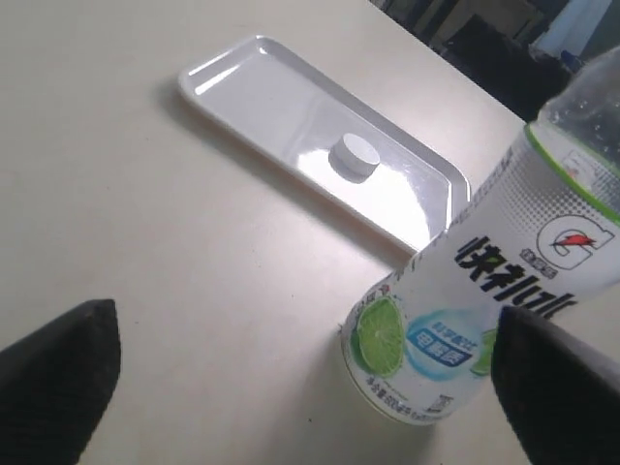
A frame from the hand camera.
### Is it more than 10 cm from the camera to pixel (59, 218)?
Yes

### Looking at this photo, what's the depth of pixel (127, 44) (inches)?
Roughly 14.2 in from the viewpoint.

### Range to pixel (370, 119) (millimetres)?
Roughly 477 mm from the viewpoint.

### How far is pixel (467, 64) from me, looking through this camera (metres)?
I'd estimate 0.989 m.

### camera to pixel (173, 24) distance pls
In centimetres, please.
41.9 cm.

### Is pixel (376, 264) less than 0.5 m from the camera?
Yes

